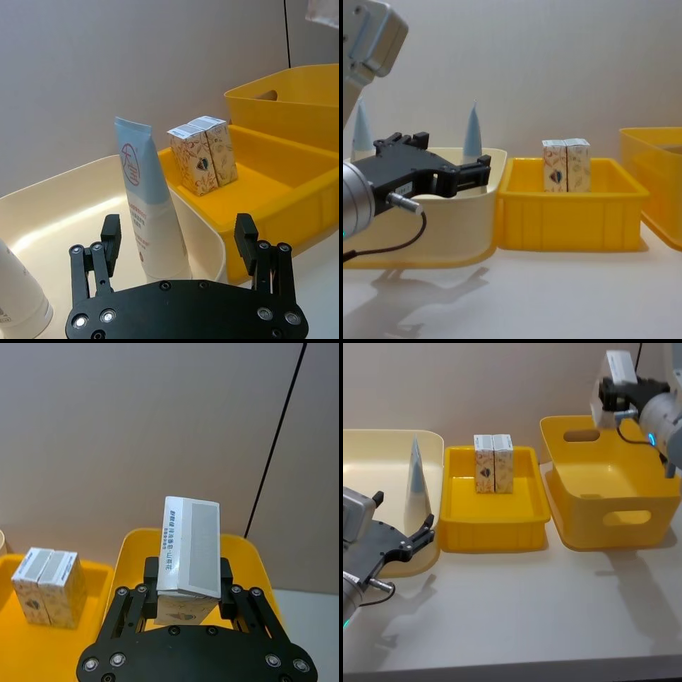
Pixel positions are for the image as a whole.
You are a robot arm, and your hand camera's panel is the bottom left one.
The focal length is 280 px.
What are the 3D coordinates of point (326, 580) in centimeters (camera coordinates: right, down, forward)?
(28.3, 12.3, 49.6)

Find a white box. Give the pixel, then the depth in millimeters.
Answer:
[188, 547], 155 millimeters

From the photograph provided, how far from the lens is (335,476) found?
0.38 metres

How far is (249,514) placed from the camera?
16.78 inches

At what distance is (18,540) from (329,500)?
506 mm

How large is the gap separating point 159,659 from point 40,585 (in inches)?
11.51

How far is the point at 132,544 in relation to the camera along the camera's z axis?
0.44m

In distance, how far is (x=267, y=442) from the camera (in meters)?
0.36

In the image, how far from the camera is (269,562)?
0.48 metres

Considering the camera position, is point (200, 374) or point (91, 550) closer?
point (200, 374)

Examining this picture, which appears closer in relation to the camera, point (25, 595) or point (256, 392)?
point (256, 392)

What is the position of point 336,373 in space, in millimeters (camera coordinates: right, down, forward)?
(185, -154, 305)

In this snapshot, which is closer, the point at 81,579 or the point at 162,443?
the point at 162,443

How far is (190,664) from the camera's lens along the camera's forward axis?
10.8 centimetres

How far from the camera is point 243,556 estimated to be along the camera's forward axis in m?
0.45

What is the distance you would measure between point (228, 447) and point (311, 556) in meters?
0.25

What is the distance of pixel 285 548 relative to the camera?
0.46 m

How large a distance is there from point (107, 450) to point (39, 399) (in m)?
0.10
